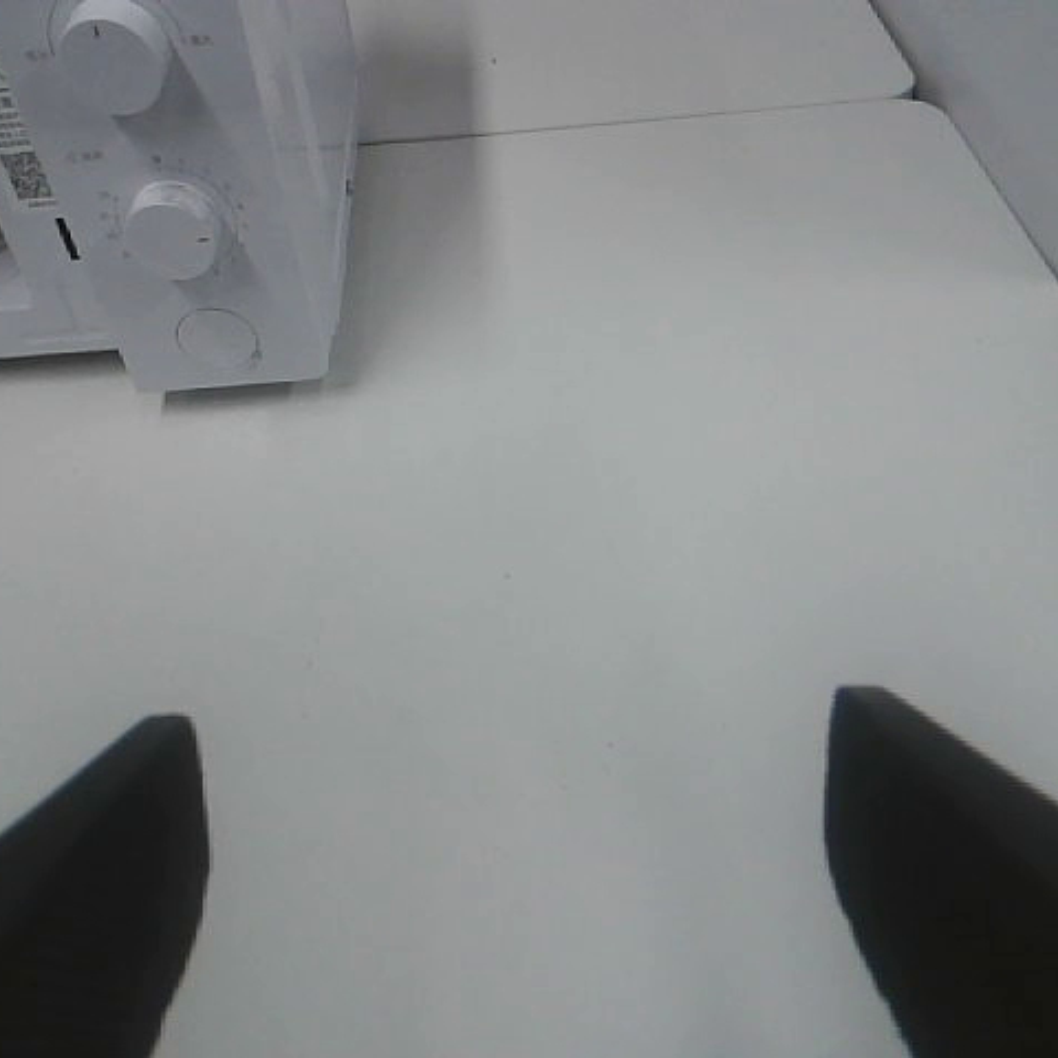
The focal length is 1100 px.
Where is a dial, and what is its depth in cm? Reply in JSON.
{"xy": [175, 221], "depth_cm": 43.7}
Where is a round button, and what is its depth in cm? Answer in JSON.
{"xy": [214, 336], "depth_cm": 49.9}
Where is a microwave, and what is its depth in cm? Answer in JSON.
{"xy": [34, 177], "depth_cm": 43.7}
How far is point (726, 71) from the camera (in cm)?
72.2
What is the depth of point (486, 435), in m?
0.51
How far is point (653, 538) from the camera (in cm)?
45.7
